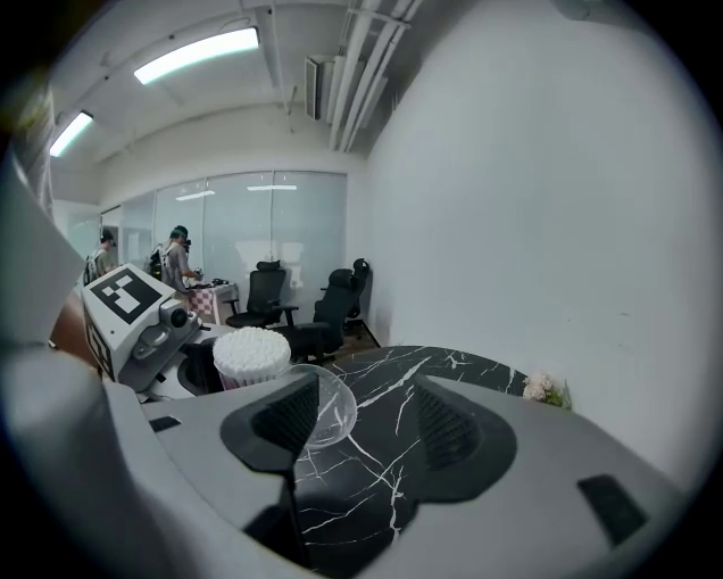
Q1. Estimate depth: the surface at (x=271, y=230). Give it in m. Round it.
A1. 2.3

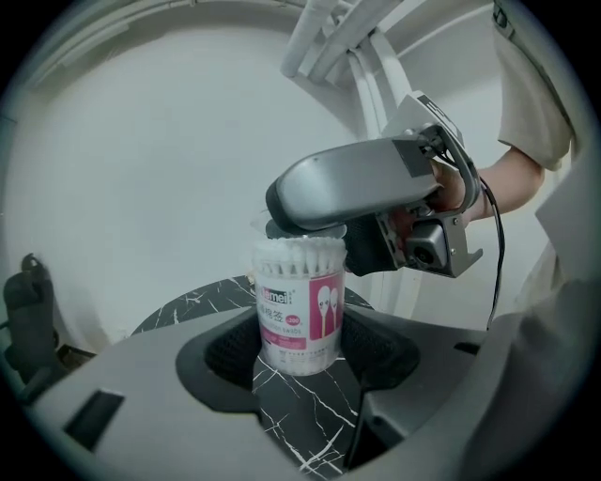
Q2. Estimate depth: the surface at (x=227, y=121). Give it in m. Round it.
A2. 0.6

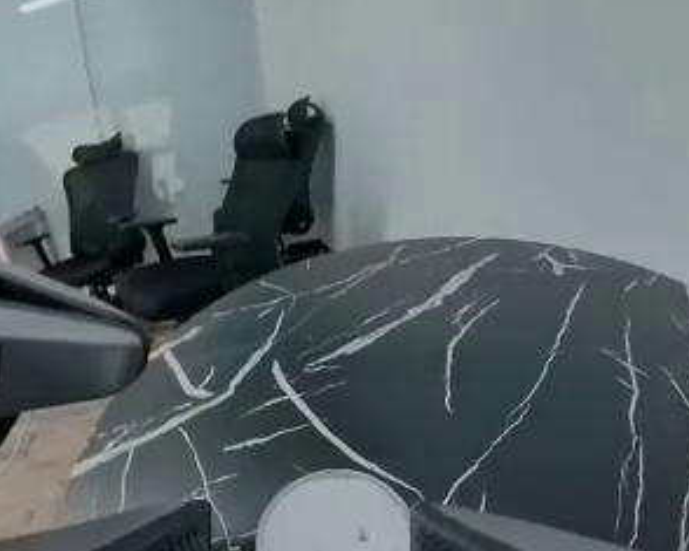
Q3. Estimate depth: the surface at (x=406, y=355). Give it in m. Round it.
A3. 0.3

